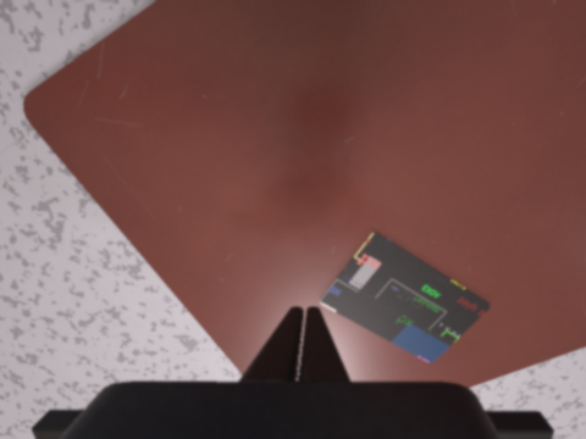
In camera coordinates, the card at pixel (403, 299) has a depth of 15.2 cm.
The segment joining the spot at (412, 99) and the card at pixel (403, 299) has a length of 10.6 cm.
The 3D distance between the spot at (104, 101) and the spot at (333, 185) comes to 11.0 cm.
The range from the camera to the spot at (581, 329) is 14.8 cm.
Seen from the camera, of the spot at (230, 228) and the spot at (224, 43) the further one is the spot at (230, 228).
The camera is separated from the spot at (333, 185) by 13.5 cm.
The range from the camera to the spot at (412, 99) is 11.8 cm.
